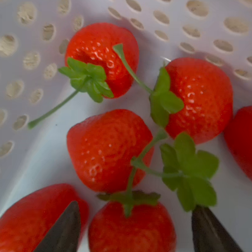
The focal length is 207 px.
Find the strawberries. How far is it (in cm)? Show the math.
Location: (110, 149)
Edges: (73, 164), (152, 139)
Apparent span = sqrt((152 - 73)**2 + (164 - 139)**2) = 83 px
Real span ~ 3.6 cm
Depth = focal length * real span / apparent span = 207 * 3.6 / 83 = 9.0 cm
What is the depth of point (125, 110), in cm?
9.8
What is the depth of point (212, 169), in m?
0.077
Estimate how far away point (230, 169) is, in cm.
11.0
